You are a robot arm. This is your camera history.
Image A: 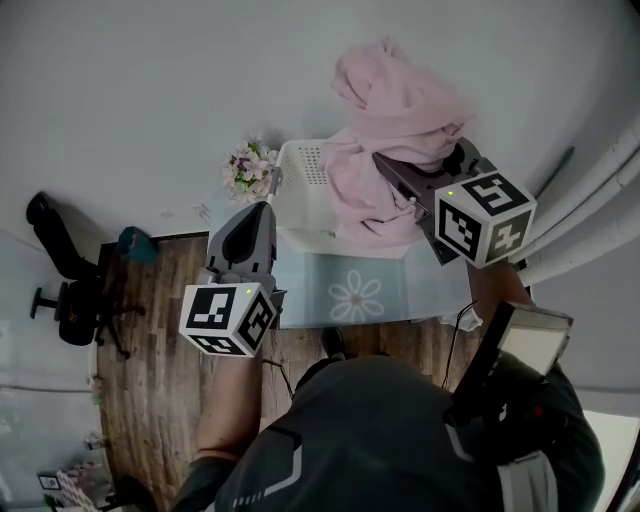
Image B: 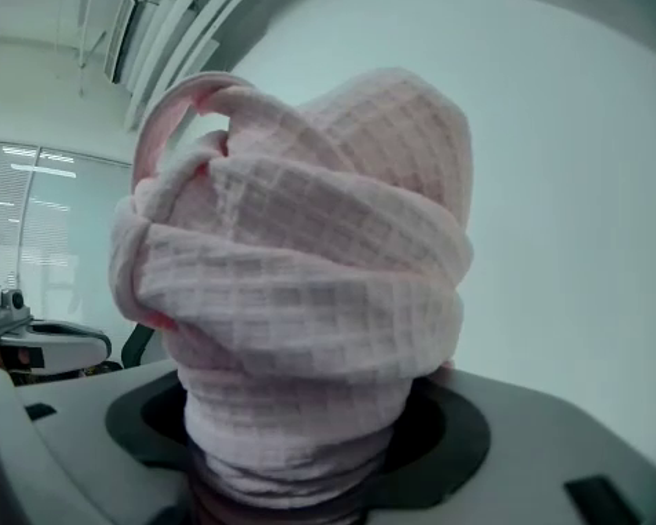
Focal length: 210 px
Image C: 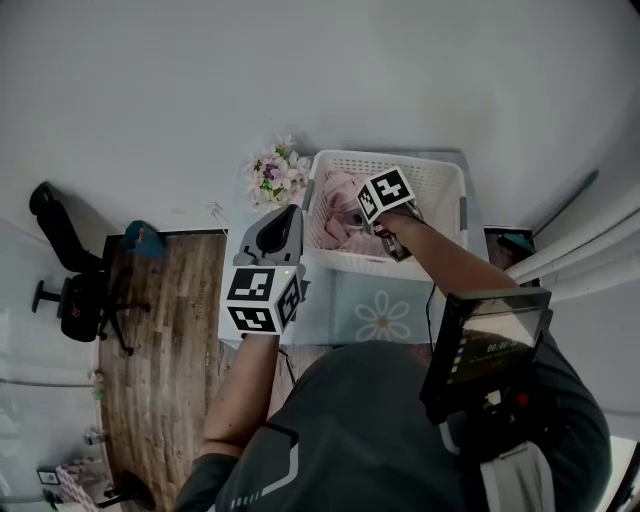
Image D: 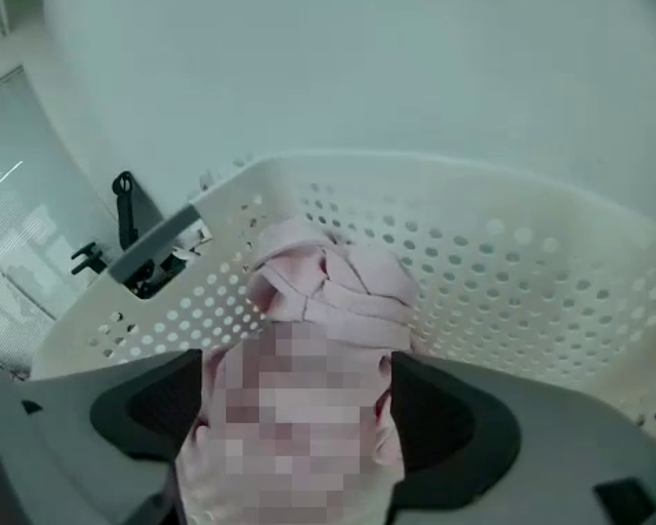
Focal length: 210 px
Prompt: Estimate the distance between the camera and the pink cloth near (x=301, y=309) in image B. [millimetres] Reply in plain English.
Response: Close to 54 mm.

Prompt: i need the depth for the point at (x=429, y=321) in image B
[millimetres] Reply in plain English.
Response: Depth: 67 mm.

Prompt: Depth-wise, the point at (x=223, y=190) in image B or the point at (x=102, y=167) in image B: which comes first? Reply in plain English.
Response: The point at (x=223, y=190) in image B, I think.

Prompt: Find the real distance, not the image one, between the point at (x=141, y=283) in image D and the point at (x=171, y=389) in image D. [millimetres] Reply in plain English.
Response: Around 2311 mm, point to point.

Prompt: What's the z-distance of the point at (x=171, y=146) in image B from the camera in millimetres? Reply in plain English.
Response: Estimated at 1606 mm.

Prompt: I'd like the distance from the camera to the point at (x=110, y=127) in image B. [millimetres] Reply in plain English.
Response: 1083 mm.

